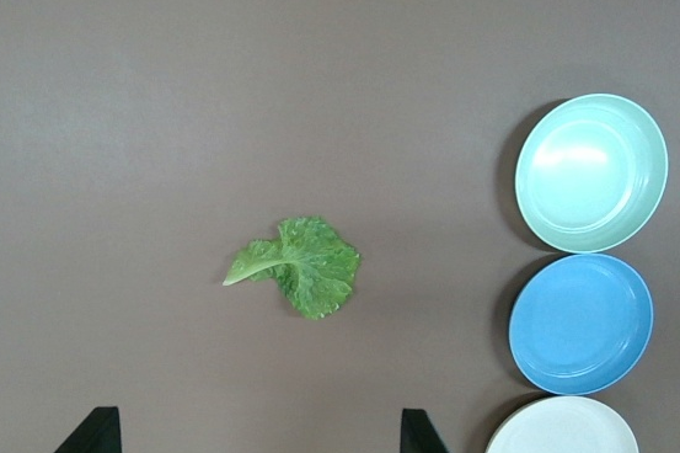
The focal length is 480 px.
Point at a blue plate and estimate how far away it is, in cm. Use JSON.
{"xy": [583, 315], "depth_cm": 64.6}
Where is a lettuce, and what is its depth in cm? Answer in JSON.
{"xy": [309, 260], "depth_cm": 60.5}
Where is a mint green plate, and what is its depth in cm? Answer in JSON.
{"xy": [594, 164], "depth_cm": 61.0}
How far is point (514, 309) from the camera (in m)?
0.624
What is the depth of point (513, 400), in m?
0.671
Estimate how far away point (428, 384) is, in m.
0.660
